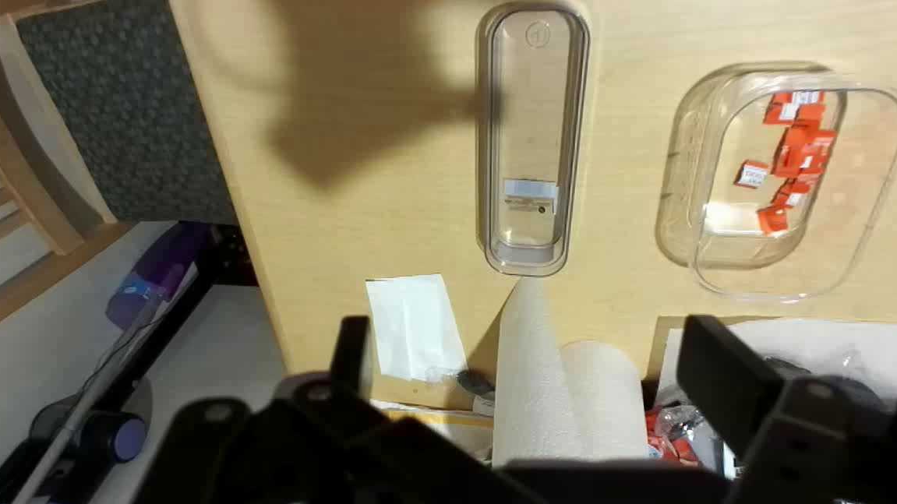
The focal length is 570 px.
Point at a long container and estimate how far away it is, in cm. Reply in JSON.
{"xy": [535, 132], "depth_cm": 54.6}
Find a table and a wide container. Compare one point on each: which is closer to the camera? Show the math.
Table: at (418, 227), depth ≈ 63.4 cm
Wide container: at (750, 135), depth ≈ 50.5 cm
Comparison: 50.5 < 63.4
Closer to the camera: wide container
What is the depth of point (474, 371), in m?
0.746
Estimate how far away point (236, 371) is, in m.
1.821
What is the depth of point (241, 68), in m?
0.567
